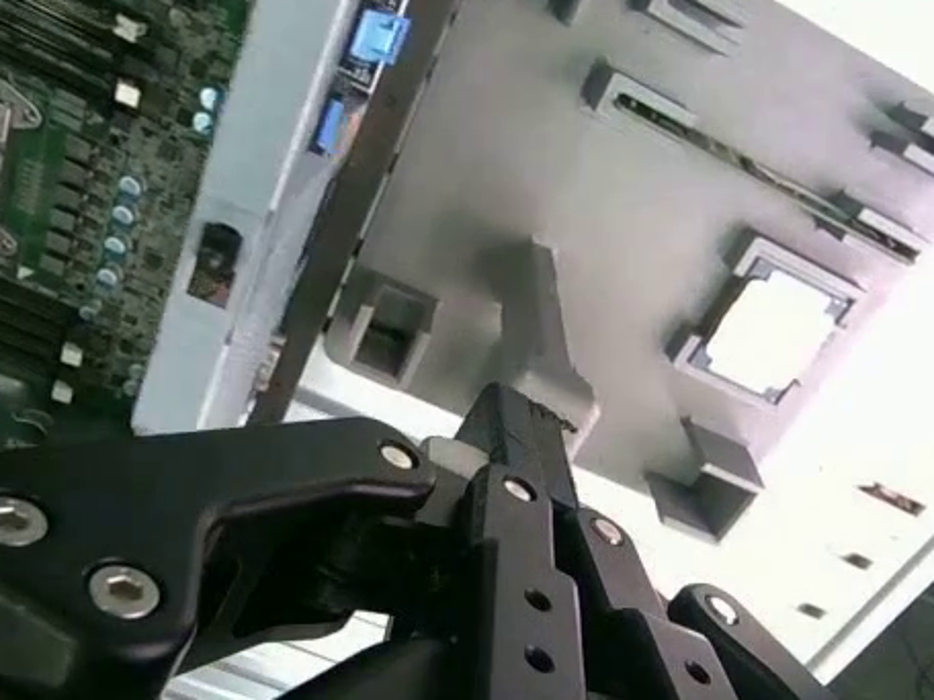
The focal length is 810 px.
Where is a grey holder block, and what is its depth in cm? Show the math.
Pixel: (701, 508)
Endpoints: (674, 527), (732, 440)
Size in pixels = √((732 − 674)² + (527 − 440)²) = 105 px
Actual size ≈ 4.9 cm
Depth = focal length × actual size / size in pixels = 810 × 4.9 / 105 = 37.8 cm
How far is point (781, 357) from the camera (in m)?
0.35
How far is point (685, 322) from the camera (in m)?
0.36
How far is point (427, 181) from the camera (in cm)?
33.3
